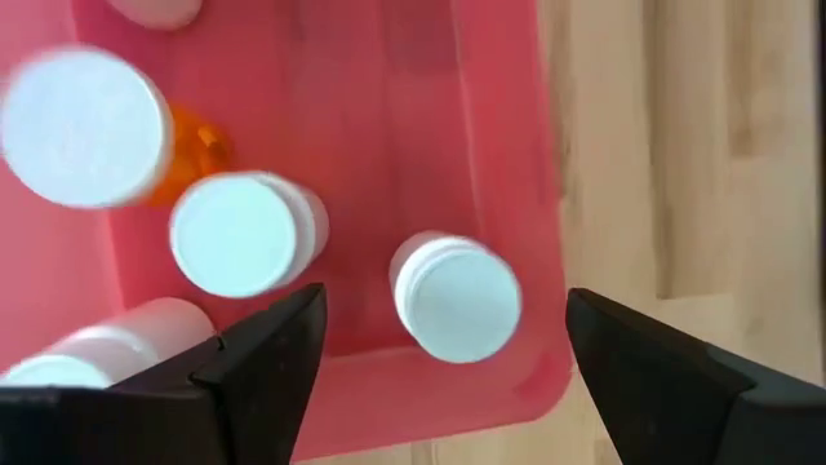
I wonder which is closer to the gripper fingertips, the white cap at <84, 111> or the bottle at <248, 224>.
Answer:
The bottle
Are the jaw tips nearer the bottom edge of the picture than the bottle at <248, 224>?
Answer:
Yes
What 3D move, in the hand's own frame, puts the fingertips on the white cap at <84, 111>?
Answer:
Left: 10.4 cm, up: 4.8 cm and forward: 2.6 cm
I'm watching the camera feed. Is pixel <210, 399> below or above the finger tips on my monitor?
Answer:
Below
